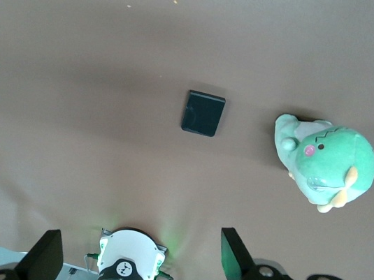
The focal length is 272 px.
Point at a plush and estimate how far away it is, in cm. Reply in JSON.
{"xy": [322, 163], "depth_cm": 38.2}
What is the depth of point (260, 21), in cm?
45.9
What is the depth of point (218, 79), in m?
0.517
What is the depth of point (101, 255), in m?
0.727
